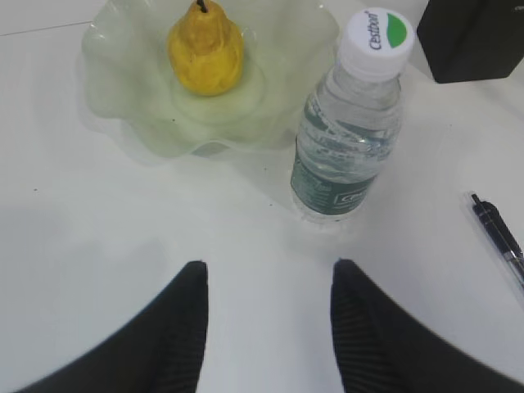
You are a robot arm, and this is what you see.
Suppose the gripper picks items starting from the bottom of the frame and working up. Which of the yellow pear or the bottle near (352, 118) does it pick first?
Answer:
the bottle
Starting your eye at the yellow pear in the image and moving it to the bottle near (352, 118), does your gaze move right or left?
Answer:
right
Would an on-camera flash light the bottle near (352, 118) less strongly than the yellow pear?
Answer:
no
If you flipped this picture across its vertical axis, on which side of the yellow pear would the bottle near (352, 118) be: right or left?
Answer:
left
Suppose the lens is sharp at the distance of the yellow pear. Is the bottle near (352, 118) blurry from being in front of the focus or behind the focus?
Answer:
in front of the focus
